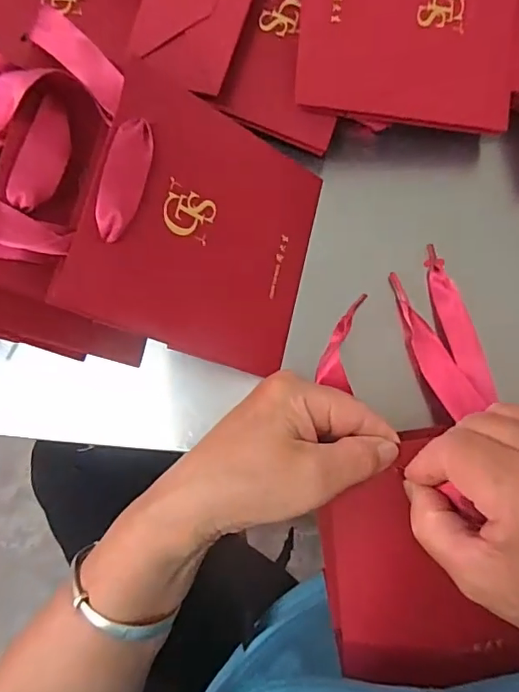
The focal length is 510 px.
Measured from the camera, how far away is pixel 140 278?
26.1cm

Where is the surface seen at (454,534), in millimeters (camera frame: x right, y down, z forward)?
(82, 79, 210)

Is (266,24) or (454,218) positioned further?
(454,218)

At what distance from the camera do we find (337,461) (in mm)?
228

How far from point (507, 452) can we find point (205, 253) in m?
0.180

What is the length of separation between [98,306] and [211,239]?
0.075m

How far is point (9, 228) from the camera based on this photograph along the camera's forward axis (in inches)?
9.46

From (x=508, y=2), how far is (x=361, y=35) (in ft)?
0.328

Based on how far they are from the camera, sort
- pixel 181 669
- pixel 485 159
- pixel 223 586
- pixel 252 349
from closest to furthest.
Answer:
pixel 252 349 < pixel 485 159 < pixel 181 669 < pixel 223 586

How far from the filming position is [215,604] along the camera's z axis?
0.522 meters

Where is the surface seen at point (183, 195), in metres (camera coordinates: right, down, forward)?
(-0.041, -0.080, 0.275)

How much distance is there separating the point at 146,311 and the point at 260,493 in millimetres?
111

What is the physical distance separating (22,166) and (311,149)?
17.5cm

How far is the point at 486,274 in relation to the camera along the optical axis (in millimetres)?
391

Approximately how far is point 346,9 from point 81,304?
24.4 centimetres

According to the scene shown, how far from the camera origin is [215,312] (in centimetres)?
28.9

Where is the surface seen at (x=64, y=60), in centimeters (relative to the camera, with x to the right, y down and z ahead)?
(-9.7, -14.2, 25.9)

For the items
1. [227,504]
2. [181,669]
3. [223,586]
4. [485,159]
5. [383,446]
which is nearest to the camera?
[227,504]

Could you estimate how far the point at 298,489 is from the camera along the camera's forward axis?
0.720 feet

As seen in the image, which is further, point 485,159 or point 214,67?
point 485,159

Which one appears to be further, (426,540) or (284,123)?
(284,123)

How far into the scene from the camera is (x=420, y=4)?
32.1 cm

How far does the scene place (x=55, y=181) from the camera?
255 millimetres
